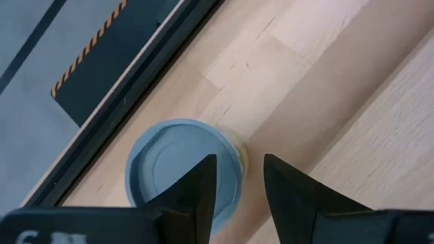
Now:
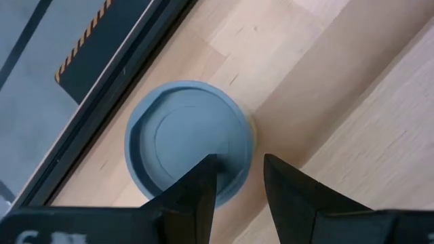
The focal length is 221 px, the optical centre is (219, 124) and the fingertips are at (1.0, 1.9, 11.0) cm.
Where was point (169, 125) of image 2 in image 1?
[166, 157]
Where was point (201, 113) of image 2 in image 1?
[196, 147]
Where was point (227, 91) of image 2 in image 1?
[221, 120]
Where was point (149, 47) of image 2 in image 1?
[150, 76]
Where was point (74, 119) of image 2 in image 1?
[75, 143]
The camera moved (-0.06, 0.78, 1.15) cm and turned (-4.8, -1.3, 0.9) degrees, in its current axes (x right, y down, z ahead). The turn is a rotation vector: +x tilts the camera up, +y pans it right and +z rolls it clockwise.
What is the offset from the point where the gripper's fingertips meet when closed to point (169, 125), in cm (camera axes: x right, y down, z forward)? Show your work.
In image 1: (166, 157)
Lens distortion: small
Without the rotation = (166, 157) rotated by (4.8, 1.3, -0.9) degrees = (172, 139)
Shift in y = 139 - 125 = 14 px
Pixels from centre = 139 - 124 = 15 px
Depth = (focal length * move down - pixels from centre * move ahead) / shift = (221 * 0.78 - 15 * 1.15) / 14 = (172.38 - 17.25) / 14 = 155.13 / 14 = 11.1 cm
Right of the camera = (x - centre x) * depth / focal length = (169 - 219) * 11.1 / 221 = -2.5 cm
Down from the camera = (y - centre y) * depth / focal length = (125 - 124) * 11.1 / 221 = 0.1 cm
From the fingertips = (right, down, depth) - fingertips = (-2.5, 0.1, 11.1) - (1.0, 1.9, 11.0) = (-3.5, -1.8, 0.1) cm
Is that point where the fingertips would close? maybe
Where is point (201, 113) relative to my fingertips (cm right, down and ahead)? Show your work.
In image 1: (196, 147)
Lens distortion: small
Without the rotation = (196, 147) rotated by (4.8, 1.3, -0.9) degrees = (201, 129)
Shift in y = 129 - 113 = 16 px
Pixels from centre = 129 - 124 = 5 px
Depth = (focal length * move down - pixels from centre * move ahead) / shift = (221 * 0.78 - 5 * 1.15) / 16 = (172.38 - 5.75) / 16 = 166.63 / 16 = 10.4 cm
Right of the camera = (x - centre x) * depth / focal length = (201 - 219) * 10.4 / 221 = -0.8 cm
Down from the camera = (y - centre y) * depth / focal length = (113 - 124) * 10.4 / 221 = -0.5 cm
From the fingertips = (right, down, depth) - fingertips = (-0.8, -0.5, 10.4) - (1.0, 1.9, 11.0) = (-1.8, -2.4, -0.6) cm
Is that point where the fingertips would close? no
